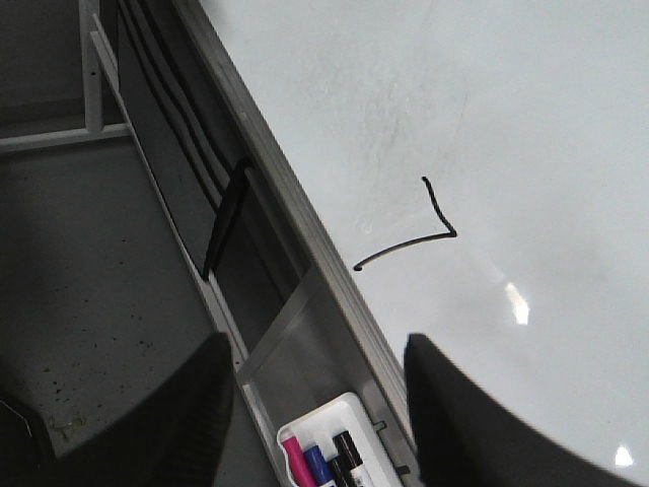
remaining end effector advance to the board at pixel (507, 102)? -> 23.0 centimeters
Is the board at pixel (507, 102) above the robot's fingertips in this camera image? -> yes
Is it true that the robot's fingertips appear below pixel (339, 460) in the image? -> no
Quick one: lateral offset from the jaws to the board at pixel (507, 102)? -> 11.8 centimeters right
